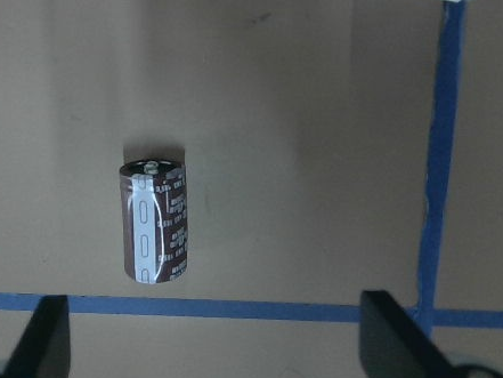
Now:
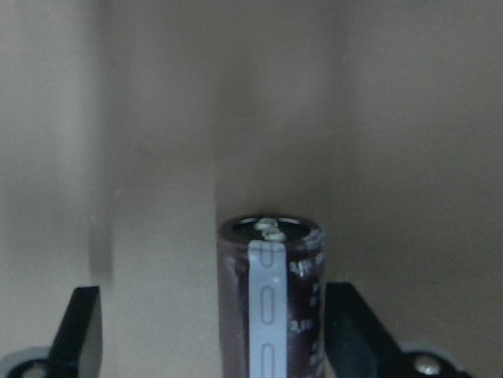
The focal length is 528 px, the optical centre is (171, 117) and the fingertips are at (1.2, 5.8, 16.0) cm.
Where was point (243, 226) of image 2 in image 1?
[137, 166]
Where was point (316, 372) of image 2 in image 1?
[176, 252]
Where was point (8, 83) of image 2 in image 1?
out of view
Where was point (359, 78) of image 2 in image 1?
[213, 72]
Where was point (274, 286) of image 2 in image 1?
[147, 200]
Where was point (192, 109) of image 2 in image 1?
[106, 90]
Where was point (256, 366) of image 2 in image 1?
[138, 248]
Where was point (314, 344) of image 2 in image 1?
[173, 235]
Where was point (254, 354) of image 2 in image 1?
[137, 241]
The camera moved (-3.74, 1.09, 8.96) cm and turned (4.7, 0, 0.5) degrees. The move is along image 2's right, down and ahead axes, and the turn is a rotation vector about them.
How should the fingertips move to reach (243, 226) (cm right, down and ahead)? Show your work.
Match in image 1: (137, 166)
Lens distortion: small
Without the rotation = (137, 166) rotated by (-4.7, 0, -0.5) degrees = (137, 210)
Disparity in x = 137 − 243 = -106 px
Pixels from centre = 137 − 171 = -34 px
Depth = (focal length × move right − pixels from centre × move ahead) ÷ disparity = (528 × (-3.74) − (-34) × 8.96) ÷ (-106) = (-1974.72 − (-304.64)) ÷ (-106) = -1670.08 ÷ (-106) = 15.8 cm
Right of the camera = (x − centre x) × depth ÷ focal length = (243 − 171) × 15.8 ÷ 528 = 2.2 cm
Down from the camera = (y − centre y) × depth ÷ focal length = (226 − 117) × 15.8 ÷ 528 = 3.3 cm
From the fingertips = (right, down, depth) − fingertips = (2.2, 3.3, 15.8) − (1.2, 5.8, 16.0) = (1.0, -2.5, -0.2) cm
Between the fingers? no
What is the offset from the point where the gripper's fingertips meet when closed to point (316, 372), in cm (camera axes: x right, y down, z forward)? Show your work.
Match in image 1: (176, 252)
Lens distortion: small
Without the rotation = (176, 252) rotated by (-4.7, 0, -0.5) degrees = (178, 299)
Disparity in x = 178 − 316 = -138 px
Pixels from centre = 178 − 171 = 7 px
Depth = (focal length × move right − pixels from centre × move ahead) ÷ disparity = (528 × (-3.74) − 7 × 8.96) ÷ (-138) = (-1974.72 − 62.72) ÷ (-138) = -2037.44 ÷ (-138) = 14.8 cm
Right of the camera = (x − centre x) × depth ÷ focal length = (316 − 171) × 14.8 ÷ 528 = 4.1 cm
Down from the camera = (y − centre y) × depth ÷ focal length = (372 − 117) × 14.8 ÷ 528 = 7.1 cm
From the fingertips = (right, down, depth) − fingertips = (4.1, 7.1, 14.8) − (1.2, 5.8, 16.0) = (2.9, 1.3, -1.2) cm
Between the fingers? maybe
